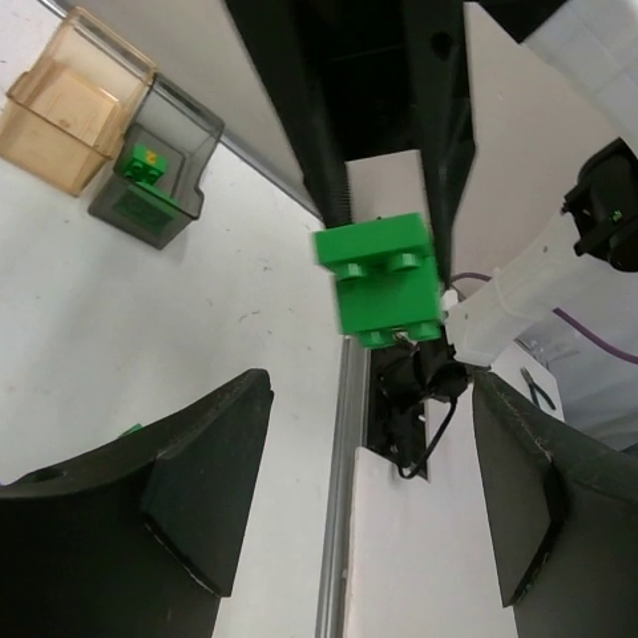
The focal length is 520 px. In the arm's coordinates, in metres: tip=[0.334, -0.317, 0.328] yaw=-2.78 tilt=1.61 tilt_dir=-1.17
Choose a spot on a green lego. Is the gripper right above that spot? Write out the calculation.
Green lego: at (380, 259)
Going straight down, the gripper lands at: (1, 593)
Offset right in the picture ≈ -0.014 m, ignoring height (the point only appears right of the landing spot because of the viewpoint)
Offset up in the picture ≈ 0.026 m
Picture right, in the arm's axes = (cos(yaw), sin(yaw)) = (cos(-2.78), sin(-2.78)) = (-0.935, -0.354)
Picture up, in the arm's axes = (-sin(yaw), cos(yaw)) = (0.354, -0.935)
Move = offset right × picture right + offset up × picture up = -0.014 × (-0.935, -0.354) + 0.026 × (0.354, -0.935) = (0.022, -0.019) m
Target = tip + move = (0.334, -0.317) + (0.022, -0.019) = (0.356, -0.336) m
Distance to move = √(0.022² + (-0.019)²) = 0.029 m
Lined up (within 0.02 m)? 0.029 ≥ 0.02, so no
